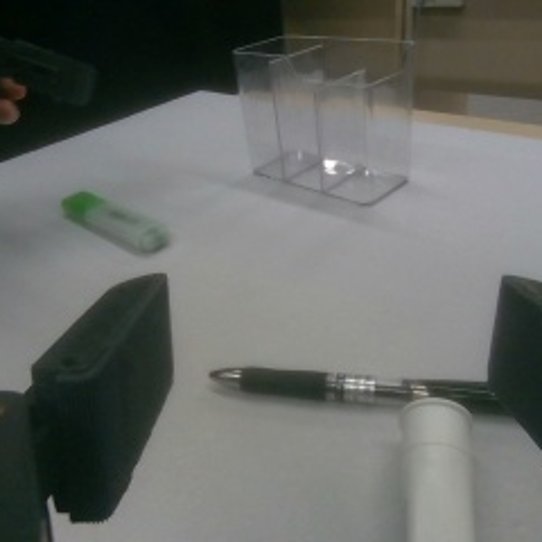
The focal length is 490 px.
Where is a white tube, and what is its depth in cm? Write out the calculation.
Pixel: (434, 418)
Edge pixels: (404, 471), (469, 469)
Apparent size = √((469 - 404)² + (471 - 469)²) = 65 px
Real size ≈ 2.1 cm
Depth = focal length × real size / apparent size = 490 × 2.1 / 65 = 15.8 cm
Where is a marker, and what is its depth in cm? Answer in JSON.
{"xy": [123, 224], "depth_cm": 34.7}
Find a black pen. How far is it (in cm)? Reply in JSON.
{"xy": [301, 385], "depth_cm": 21.5}
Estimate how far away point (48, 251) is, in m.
0.352
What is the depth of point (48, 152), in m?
0.534
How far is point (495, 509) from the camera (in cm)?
16.9
